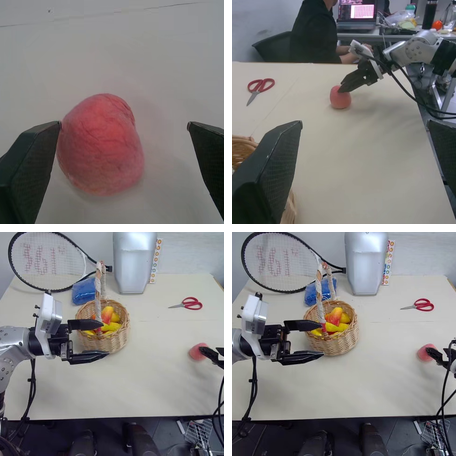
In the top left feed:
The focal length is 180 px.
Query: Tell which is farther away: pixel <36, 147> or pixel <89, 123>.
Result: Pixel <89, 123>.
Query: Tell me the distance between the camera and the peach @ <99, 144>.
Result: 0.088m.
Query: please estimate depth for pixel <55, 125>
Result: 0.088m.
Query: What is the distance between pixel <89, 123> and the peach @ <99, 144>, measured point to point?
Result: 0.012m.
Query: How far does the camera sit from pixel <91, 133>?
Result: 0.089m.
Query: From pixel <36, 147>, how far is pixel <91, 133>?
Result: 0.027m.
Query: camera to pixel <88, 117> distance pls
Result: 0.092m.
Query: What is the depth value of pixel <125, 150>?
Result: 0.092m.
